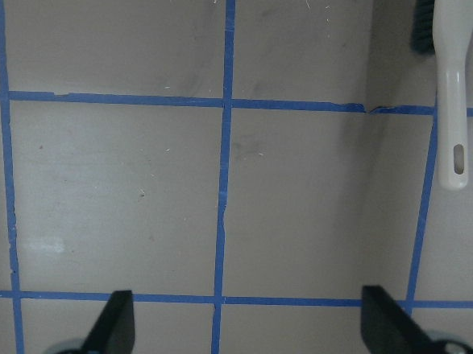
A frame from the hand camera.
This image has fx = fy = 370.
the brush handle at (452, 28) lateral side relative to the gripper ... right
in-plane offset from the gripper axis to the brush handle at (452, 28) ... right by 20.6 centimeters, up by 16.2 centimeters
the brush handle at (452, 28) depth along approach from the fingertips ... 20.6 centimeters
